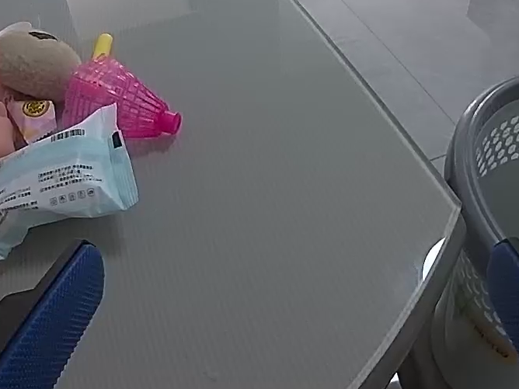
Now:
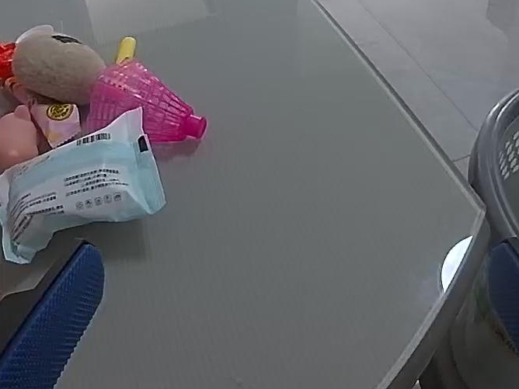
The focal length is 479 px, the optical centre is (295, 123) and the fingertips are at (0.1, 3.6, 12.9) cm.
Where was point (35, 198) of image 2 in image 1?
[10, 194]
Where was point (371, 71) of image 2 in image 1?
[349, 69]
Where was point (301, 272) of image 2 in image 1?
[277, 268]
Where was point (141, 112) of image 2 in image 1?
[116, 108]
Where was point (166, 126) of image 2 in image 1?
[141, 122]
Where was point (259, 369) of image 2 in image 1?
[235, 363]
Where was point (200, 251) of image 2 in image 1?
[175, 247]
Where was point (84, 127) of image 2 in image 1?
[59, 123]
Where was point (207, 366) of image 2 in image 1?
[182, 362]
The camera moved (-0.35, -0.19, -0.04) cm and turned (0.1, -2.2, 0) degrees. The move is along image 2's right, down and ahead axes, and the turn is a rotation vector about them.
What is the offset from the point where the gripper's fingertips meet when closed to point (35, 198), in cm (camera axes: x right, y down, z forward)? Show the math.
Same point in image 1: (10, 194)
Lens distortion: too large to triangulate
Estimated depth ≈ 21.3 cm
Right of the camera ≈ -13.0 cm
Down from the camera ≈ 3.8 cm
Offset = (right, down, depth) - fingertips = (-13.0, 3.8, 21.3) - (0.1, 3.6, 12.9) = (-13.1, 0.2, 8.4) cm
Between the fingers? no
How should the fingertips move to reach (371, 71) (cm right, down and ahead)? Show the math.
Same point in image 1: (349, 69)
Lens distortion: small
Corrected for the turn = (349, 69) rotated by (-0.1, 2.2, 0) degrees = (368, 70)
Disparity in x = 368 - 371 = -3 px, too small to triangulate
Estimated depth ≈ 33.8 cm
Right of the camera = (x - centre x) · depth / focal length = (371 - 295) · 33.8 / 479 = 5.4 cm
Down from the camera = (y - centre y) · depth / focal length = (71 - 123) · 33.8 / 479 = -3.7 cm
Offset = (right, down, depth) - fingertips = (5.4, -3.7, 33.8) - (0.1, 3.6, 12.9) = (5.3, -7.3, 20.9) cm
Between the fingers? no
